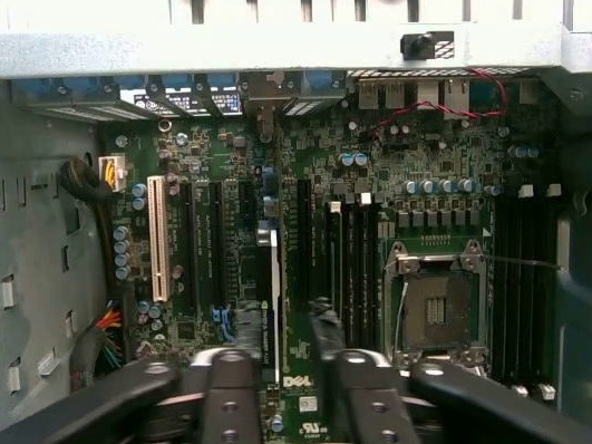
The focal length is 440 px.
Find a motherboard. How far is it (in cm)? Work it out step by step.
Position in the image: (366, 203)
Edge pixels: (119, 280), (530, 246)
Apparent size = √((530 - 119)² + (280 - 246)²) = 412 px
Real size ≈ 29.8 cm
Depth = focal length × real size / apparent size = 440 × 29.8 / 412 = 31.8 cm
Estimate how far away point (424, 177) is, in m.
0.31
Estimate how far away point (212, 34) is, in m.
0.15
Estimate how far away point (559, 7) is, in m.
0.33
